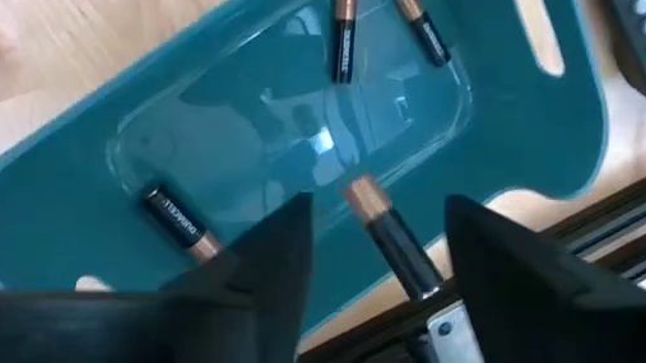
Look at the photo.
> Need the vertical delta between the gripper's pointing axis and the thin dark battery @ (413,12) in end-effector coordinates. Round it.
4 centimetres up
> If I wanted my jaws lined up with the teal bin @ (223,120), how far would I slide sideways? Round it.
7 centimetres left
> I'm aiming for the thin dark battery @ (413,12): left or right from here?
right
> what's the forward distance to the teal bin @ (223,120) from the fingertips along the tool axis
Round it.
approx. 9 centimetres
